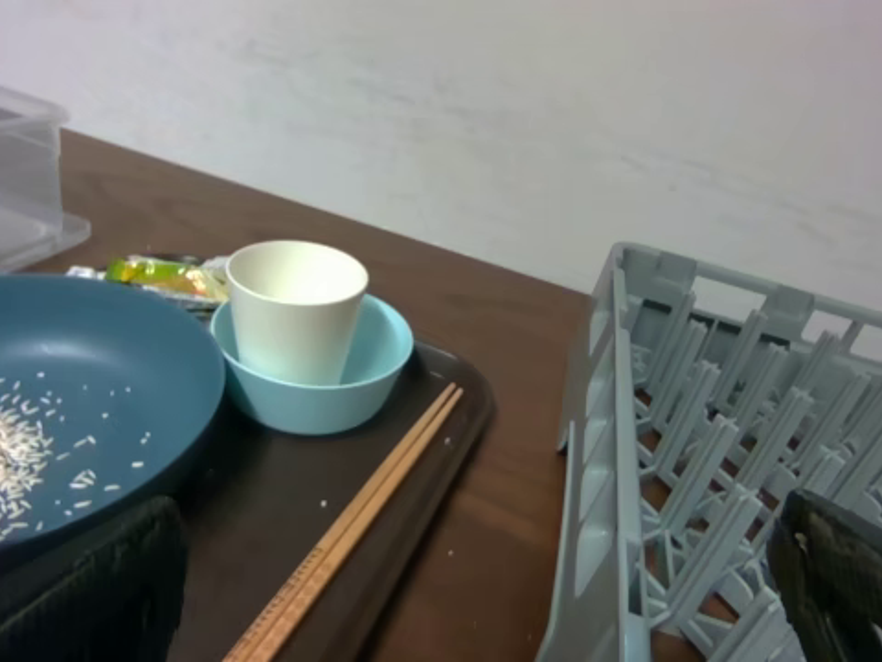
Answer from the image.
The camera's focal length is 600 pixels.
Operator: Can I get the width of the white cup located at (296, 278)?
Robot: 6.7 cm
